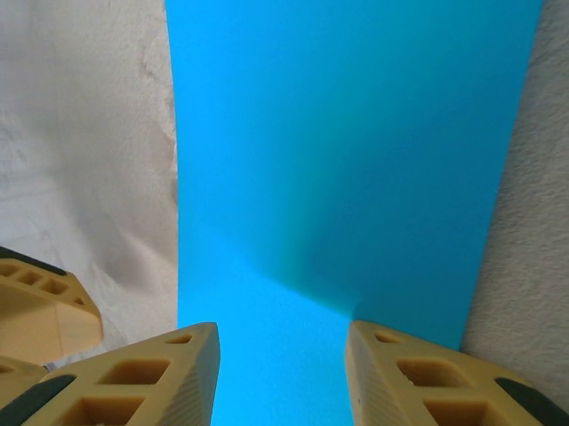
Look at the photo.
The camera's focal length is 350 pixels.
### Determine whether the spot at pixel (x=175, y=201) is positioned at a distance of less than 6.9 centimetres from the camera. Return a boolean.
False

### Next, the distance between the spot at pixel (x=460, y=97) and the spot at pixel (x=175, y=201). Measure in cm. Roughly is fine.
My estimate is 11 centimetres.

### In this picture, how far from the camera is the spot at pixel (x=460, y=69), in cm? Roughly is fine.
Approximately 6 centimetres.

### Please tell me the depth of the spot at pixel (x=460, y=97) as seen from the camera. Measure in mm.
The depth is 62 millimetres.

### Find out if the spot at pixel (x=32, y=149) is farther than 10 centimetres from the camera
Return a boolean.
True

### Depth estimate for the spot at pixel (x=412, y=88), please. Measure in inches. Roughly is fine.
I'd say 3 inches.

